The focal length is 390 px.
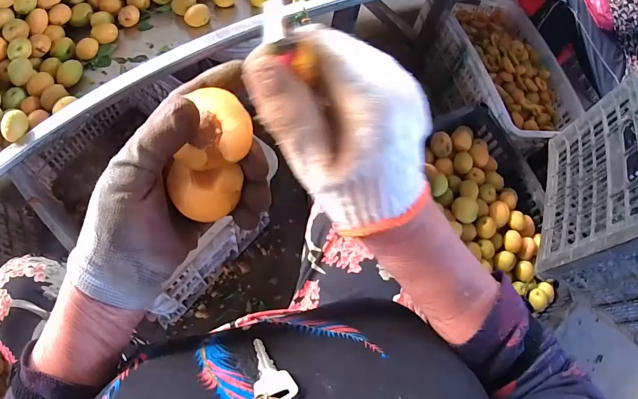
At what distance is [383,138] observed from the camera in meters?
0.194

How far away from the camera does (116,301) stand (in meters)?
0.208

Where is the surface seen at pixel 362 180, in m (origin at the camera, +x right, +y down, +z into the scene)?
(0.023, -0.010, 0.199)

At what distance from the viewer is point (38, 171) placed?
73.5 centimetres

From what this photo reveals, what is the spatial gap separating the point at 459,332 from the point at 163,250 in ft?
0.659

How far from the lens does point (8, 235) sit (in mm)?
631

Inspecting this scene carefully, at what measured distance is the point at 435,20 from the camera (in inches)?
36.30

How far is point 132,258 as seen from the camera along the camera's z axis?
0.206 meters

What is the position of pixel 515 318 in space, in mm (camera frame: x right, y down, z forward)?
(142, 76, 237)

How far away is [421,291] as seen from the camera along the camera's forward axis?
23.8 cm

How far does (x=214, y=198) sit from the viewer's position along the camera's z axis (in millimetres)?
229

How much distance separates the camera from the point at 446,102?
3.270ft

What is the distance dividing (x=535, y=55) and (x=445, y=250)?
1.052 meters

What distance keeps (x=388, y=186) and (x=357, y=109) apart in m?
0.045

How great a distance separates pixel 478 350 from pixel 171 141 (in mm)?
231

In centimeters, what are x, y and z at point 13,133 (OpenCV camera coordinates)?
(-40.9, -11.1, 40.0)

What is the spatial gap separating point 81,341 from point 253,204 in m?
0.140
